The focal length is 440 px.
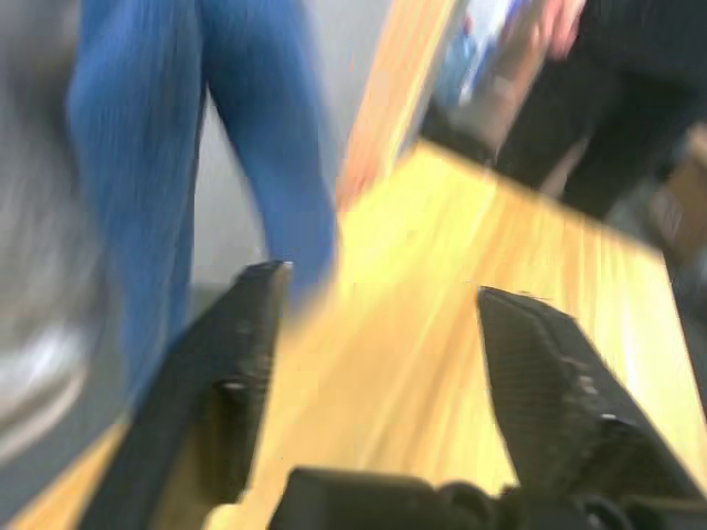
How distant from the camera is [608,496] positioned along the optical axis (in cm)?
6.3

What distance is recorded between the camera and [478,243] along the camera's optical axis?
361 millimetres

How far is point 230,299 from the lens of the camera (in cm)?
7.9

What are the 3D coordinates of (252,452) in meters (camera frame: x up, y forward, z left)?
(-0.031, 0.071, 0.017)

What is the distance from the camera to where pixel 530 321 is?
0.259ft

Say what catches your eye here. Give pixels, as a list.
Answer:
- blue sock [265,144]
- person [595,99]

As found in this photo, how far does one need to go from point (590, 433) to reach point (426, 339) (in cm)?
20.5

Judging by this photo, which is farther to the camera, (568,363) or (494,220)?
(494,220)

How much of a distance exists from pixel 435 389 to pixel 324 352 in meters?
0.066

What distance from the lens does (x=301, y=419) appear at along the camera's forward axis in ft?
0.723

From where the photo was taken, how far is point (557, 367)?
6.9cm

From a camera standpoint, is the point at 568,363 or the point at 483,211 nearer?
the point at 568,363

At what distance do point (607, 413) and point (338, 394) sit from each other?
0.182 meters

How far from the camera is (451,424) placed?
22.7 centimetres

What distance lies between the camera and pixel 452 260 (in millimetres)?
333

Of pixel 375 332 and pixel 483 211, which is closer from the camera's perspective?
pixel 375 332

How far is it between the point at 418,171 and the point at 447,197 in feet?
0.141

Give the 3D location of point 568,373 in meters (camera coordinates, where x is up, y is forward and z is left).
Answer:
(-0.017, 0.067, -0.033)
